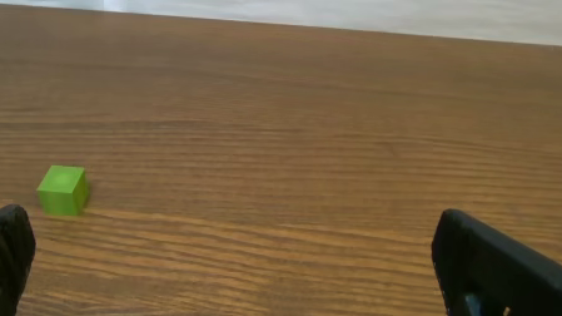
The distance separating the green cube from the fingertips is nine inches.
